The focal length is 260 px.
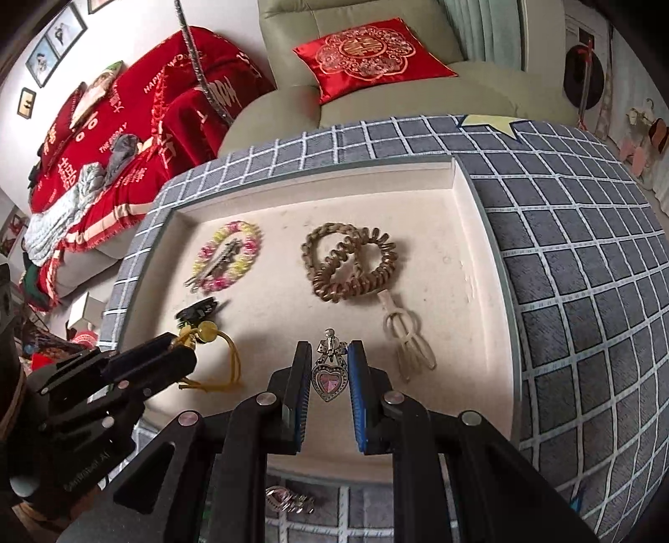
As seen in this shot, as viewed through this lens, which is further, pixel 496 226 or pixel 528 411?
pixel 496 226

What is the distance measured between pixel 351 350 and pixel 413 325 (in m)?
0.051

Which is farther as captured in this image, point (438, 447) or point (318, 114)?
point (318, 114)

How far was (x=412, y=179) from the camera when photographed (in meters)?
0.189

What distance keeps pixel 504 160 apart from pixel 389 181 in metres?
0.137

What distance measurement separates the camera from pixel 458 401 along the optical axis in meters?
0.120

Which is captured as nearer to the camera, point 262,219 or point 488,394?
point 488,394

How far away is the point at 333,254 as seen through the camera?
0.165 metres

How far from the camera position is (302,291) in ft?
0.587

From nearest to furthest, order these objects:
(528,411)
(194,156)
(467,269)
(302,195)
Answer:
(528,411)
(467,269)
(302,195)
(194,156)

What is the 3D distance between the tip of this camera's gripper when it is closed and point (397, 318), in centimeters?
5.0

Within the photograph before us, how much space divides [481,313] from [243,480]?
0.496 feet

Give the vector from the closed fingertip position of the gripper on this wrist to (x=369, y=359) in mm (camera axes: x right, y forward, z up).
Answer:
(24, 16, -7)

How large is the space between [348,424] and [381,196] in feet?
0.569

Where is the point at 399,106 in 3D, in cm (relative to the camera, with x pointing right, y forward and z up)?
(16.1, 45.4, 39.8)

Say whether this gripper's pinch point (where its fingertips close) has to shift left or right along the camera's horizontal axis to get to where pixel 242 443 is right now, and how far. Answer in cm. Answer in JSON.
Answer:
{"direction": "left", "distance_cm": 2.4}

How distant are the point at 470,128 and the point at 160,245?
37.5cm

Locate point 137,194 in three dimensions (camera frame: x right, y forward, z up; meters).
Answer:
(-0.739, 0.757, 0.353)

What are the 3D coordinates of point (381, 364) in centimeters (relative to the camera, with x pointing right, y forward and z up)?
(3.1, 14.2, -4.6)

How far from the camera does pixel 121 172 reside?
86.0 cm

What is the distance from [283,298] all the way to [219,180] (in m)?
0.229

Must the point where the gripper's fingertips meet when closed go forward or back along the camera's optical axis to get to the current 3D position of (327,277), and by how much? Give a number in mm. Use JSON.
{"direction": "forward", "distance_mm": 33}

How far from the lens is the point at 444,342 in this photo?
5.45 inches

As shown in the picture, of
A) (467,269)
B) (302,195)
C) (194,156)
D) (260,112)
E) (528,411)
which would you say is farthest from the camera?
(194,156)

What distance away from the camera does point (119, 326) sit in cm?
22.8

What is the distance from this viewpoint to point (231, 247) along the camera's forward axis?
0.214 meters

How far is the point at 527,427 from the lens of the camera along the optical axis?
0.323 ft
